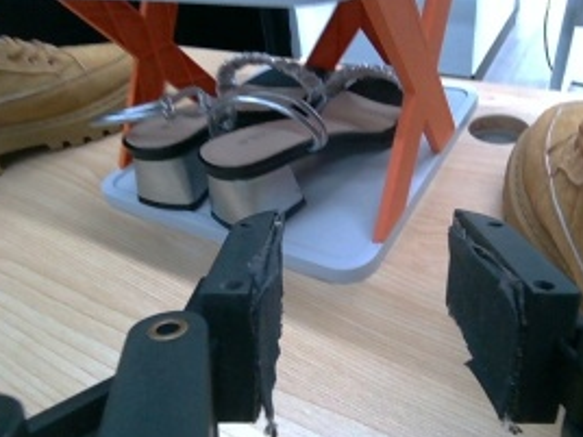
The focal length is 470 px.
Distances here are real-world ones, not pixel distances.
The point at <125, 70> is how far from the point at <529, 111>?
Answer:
39.0 cm.
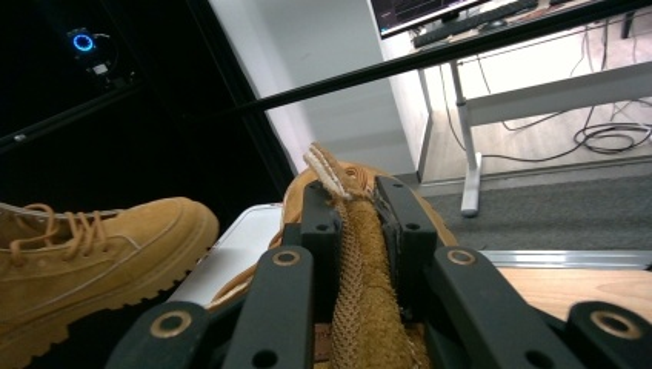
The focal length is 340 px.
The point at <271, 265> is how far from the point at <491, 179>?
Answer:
177.6 cm.
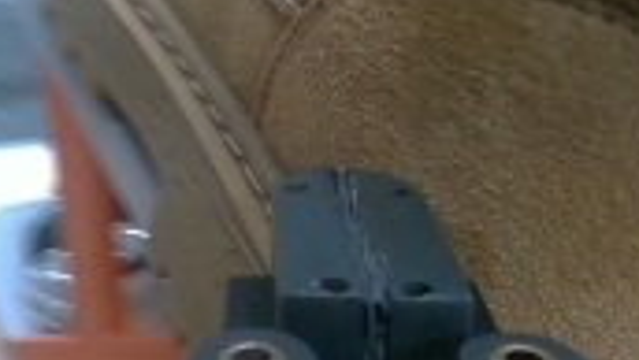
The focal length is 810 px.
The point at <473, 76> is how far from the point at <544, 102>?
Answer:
1.2 cm.
